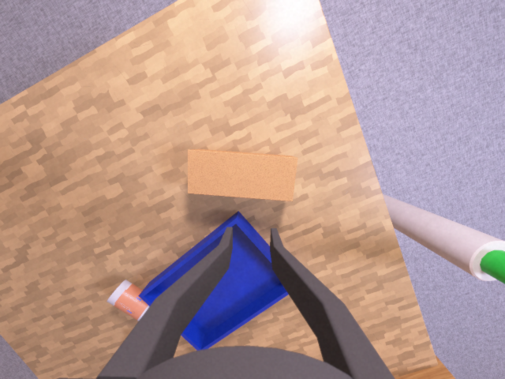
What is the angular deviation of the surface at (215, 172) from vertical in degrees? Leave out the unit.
90
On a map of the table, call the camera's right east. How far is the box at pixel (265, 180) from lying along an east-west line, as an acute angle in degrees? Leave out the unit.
4
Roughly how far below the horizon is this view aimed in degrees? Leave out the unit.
77
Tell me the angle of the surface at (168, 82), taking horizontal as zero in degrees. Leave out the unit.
0
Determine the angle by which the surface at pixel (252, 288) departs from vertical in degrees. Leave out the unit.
90
